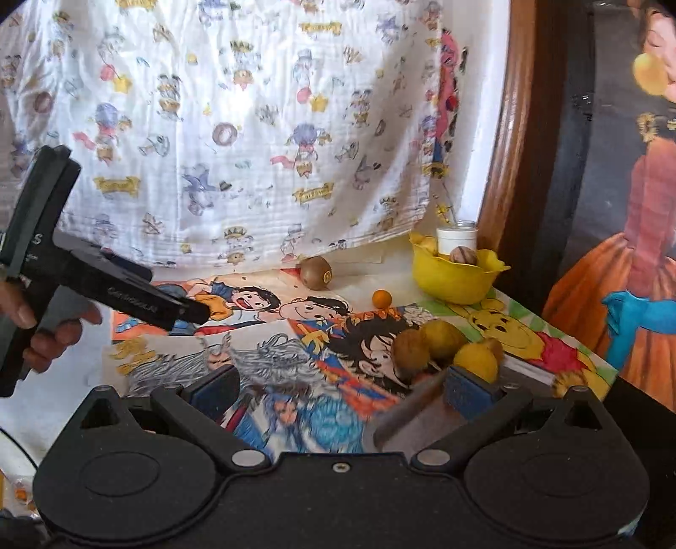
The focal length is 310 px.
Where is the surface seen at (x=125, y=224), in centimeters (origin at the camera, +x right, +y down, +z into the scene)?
(-30.7, -9.5, 36.6)

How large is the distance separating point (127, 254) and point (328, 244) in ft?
1.150

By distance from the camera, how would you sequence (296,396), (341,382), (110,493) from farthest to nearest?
(341,382) > (296,396) > (110,493)

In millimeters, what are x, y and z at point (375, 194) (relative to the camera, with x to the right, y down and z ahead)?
(66, -185, 583)

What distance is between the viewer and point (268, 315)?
0.459 m

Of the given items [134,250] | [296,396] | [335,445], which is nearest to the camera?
[335,445]

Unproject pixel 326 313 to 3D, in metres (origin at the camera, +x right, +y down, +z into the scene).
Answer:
(-0.024, 0.036, 0.499)

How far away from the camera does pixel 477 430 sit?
65mm

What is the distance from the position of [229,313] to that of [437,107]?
0.561 m

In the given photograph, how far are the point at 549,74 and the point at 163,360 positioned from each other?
39.75 inches

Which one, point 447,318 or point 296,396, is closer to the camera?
point 296,396

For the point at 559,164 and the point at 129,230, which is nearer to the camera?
the point at 129,230

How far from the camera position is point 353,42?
1.315 feet

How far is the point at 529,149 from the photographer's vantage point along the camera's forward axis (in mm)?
602

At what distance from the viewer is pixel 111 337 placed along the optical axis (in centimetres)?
31.9

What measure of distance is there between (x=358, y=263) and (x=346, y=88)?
35.4 cm

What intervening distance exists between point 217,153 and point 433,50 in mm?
486

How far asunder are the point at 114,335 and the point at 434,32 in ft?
2.585

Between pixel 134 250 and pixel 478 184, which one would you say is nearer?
pixel 134 250

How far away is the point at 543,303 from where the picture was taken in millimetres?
781

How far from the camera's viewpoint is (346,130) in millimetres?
463

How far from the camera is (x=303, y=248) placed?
55.0cm

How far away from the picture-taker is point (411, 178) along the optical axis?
60.2 centimetres
